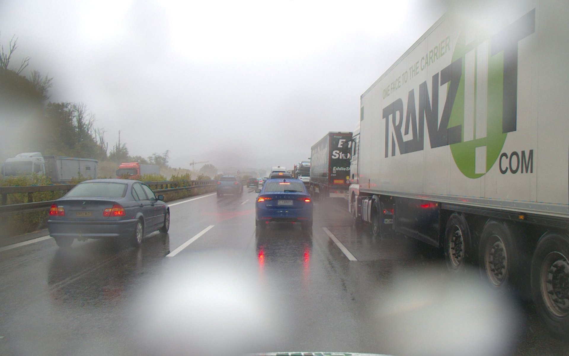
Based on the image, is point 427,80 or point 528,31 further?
point 427,80

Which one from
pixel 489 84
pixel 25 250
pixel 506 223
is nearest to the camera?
pixel 506 223

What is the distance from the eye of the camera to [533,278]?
4749 mm

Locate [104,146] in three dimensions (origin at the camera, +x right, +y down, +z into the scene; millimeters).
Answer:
(-3594, -525, 9307)

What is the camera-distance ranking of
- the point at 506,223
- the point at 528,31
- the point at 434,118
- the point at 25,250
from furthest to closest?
the point at 25,250 > the point at 434,118 > the point at 506,223 > the point at 528,31

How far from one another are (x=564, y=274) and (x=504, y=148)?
5.20 feet

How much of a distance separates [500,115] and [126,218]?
22.9ft

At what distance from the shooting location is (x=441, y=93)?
7.82 meters

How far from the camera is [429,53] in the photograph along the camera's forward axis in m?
8.46

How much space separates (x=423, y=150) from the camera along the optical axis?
28.8ft

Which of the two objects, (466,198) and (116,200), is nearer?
(466,198)

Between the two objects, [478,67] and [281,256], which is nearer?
[478,67]

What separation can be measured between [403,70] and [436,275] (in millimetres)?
4551

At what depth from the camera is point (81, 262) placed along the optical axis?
908 centimetres

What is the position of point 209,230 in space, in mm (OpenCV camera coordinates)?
(-2298, 1525, 13852)

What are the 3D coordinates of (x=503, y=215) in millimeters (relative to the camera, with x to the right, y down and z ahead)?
(2373, 427, 5291)

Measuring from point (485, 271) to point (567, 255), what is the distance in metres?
1.37

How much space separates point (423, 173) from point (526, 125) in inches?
143

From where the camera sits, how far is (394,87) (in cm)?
1091

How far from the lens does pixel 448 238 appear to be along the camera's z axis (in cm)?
639

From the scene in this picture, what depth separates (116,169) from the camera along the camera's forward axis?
368 inches

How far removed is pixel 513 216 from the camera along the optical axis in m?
4.75

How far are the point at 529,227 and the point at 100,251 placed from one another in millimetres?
7417
